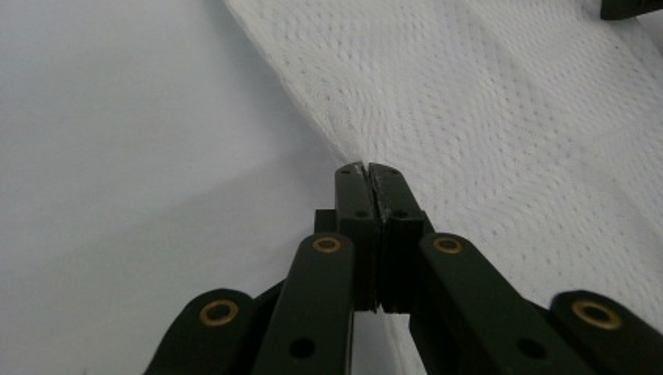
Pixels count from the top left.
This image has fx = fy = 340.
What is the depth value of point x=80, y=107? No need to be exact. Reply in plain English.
From the look of it, point x=80, y=107 is 12 centimeters from the camera.
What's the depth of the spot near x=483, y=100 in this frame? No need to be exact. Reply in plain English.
The camera is separated from the spot near x=483, y=100 by 18 centimeters.
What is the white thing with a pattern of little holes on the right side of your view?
It looks like a piece of white perforated cloth, perhaps a garment.
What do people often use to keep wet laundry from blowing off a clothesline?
Clothespins
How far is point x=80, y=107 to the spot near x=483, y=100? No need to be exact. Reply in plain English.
As the crow flies, point x=80, y=107 to the spot near x=483, y=100 is 18 centimeters.
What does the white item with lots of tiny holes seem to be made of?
Mesh fabric
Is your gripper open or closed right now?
Closed, or very nearly
